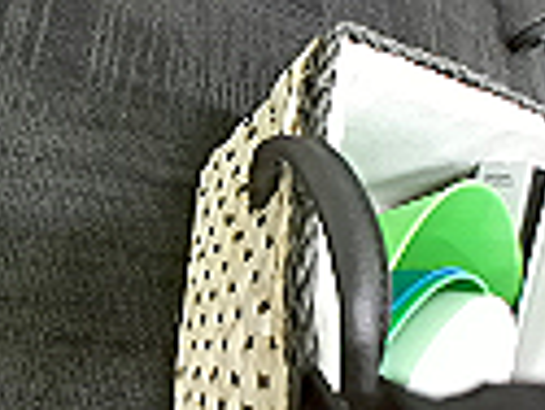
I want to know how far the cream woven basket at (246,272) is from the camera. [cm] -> 19.2
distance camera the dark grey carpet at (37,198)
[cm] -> 26.1
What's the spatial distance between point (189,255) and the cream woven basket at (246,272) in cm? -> 12.5
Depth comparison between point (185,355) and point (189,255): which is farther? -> point (189,255)
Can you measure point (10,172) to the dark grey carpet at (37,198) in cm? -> 2.4
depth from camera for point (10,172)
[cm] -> 25.8
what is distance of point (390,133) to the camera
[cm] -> 27.9
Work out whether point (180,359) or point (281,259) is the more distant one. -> point (180,359)
